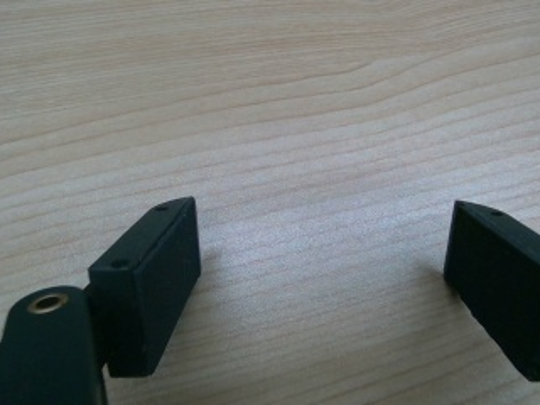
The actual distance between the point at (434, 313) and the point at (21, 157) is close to 14 centimetres.
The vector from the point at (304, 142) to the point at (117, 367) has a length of 9 centimetres.
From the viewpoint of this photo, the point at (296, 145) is 13 centimetres away.
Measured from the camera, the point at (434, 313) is 10 centimetres away.
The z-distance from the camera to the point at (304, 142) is 13 centimetres.
